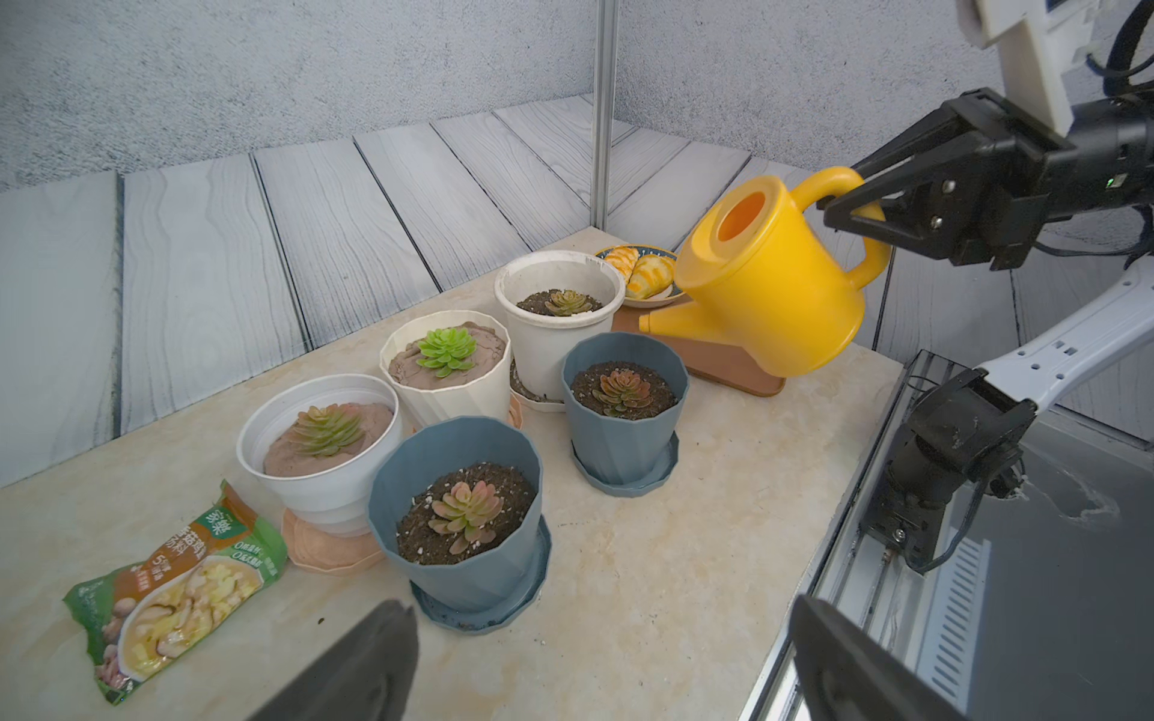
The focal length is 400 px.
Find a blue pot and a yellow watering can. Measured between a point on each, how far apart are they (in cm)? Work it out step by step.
Blue pot: at (470, 584), depth ~ 31.1 cm
Yellow watering can: at (779, 301), depth ~ 28.3 cm
Gap in the image plane ~ 30.0 cm
Depth gap = 31.1 - 28.3 = 2.8 cm
Distance = sqrt(gap in the image plane**2 + depth gap**2) = sqrt(30.0**2 + 2.8**2) = 30.1 cm
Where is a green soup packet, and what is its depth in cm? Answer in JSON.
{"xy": [146, 611], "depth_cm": 34.5}
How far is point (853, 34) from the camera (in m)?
0.572
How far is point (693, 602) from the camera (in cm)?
39.1
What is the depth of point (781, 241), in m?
0.265
